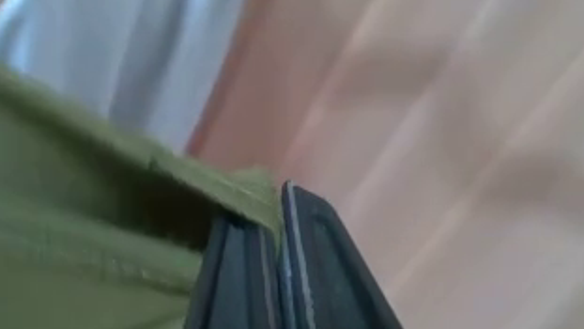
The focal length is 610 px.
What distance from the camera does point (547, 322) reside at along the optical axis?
65.1 centimetres

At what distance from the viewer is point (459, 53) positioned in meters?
0.55

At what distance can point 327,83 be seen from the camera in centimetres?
58.6

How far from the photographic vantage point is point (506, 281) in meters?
0.64

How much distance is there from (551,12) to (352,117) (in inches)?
7.22

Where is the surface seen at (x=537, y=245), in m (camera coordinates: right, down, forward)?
(0.237, 0.080, 0.611)

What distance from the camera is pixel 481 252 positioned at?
24.75 inches

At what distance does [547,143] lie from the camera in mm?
567

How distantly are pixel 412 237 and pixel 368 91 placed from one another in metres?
0.16

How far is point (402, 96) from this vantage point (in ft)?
1.89

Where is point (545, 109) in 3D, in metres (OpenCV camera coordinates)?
(0.216, -0.045, 0.554)

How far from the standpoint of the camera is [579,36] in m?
0.52

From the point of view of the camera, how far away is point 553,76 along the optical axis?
54.0cm

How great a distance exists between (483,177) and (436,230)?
72 mm

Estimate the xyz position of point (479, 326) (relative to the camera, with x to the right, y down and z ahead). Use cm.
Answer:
(20.3, 17.6, 66.8)
